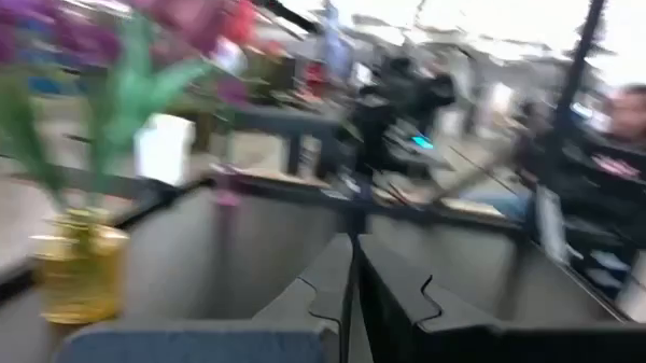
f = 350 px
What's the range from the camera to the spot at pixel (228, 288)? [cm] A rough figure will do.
Depth: 42 cm.
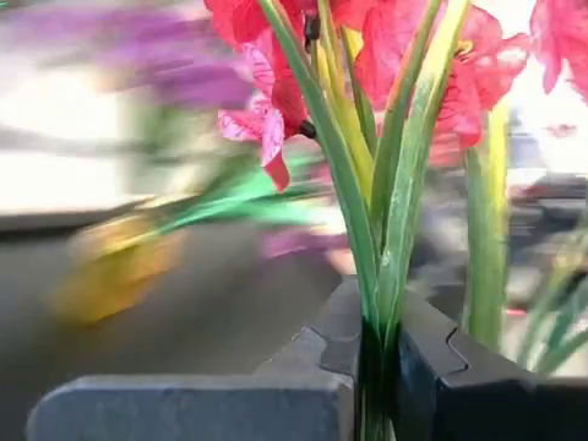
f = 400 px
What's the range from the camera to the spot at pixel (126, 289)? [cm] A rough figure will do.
Depth: 41 cm.
